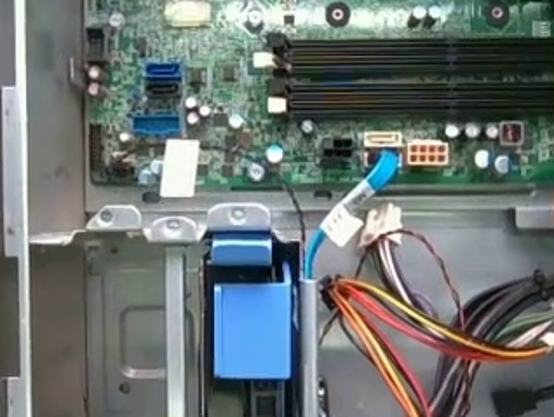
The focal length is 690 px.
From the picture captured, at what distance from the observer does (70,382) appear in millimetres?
303

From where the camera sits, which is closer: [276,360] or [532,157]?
[276,360]

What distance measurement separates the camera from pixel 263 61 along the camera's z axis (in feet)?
1.02

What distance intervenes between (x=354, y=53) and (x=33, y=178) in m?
0.16

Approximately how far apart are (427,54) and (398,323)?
13.1cm

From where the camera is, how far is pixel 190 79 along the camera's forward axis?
32.8 centimetres

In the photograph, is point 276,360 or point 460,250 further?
point 460,250

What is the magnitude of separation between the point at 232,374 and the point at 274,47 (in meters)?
0.17

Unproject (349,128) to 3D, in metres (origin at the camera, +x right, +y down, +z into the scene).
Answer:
(0.034, -0.038, 0.331)

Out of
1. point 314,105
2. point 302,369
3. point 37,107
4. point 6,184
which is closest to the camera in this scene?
point 6,184

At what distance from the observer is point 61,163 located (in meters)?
0.30

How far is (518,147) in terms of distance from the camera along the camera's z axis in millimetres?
333

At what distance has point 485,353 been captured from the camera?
0.892 ft

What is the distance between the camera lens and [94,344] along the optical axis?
34.1 centimetres

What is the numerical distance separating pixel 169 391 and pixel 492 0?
24.5 cm

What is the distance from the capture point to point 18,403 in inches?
6.99

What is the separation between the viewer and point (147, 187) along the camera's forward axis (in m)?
0.33

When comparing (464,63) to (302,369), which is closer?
(302,369)

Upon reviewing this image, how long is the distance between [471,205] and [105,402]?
20.7cm

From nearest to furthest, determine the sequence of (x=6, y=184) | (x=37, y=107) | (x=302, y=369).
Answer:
(x=6, y=184) → (x=302, y=369) → (x=37, y=107)

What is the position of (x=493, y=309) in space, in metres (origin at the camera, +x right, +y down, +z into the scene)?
(0.092, 0.043, 0.297)

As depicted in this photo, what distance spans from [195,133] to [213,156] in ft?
0.04

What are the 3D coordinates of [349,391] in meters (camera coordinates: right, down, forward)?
(0.036, 0.092, 0.346)
